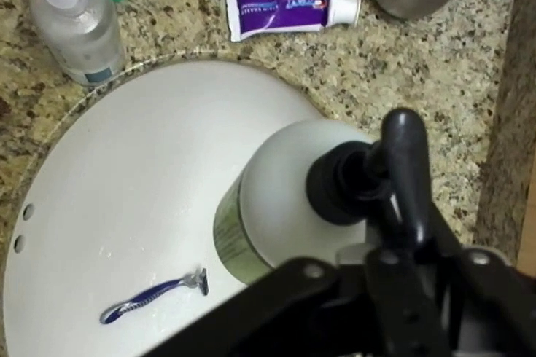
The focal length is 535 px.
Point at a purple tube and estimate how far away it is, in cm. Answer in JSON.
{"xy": [288, 9], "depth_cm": 52.7}
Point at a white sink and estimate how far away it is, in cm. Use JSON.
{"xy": [134, 157], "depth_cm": 52.0}
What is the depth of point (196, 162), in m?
0.545
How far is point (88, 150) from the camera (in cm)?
50.4
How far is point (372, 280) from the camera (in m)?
0.118
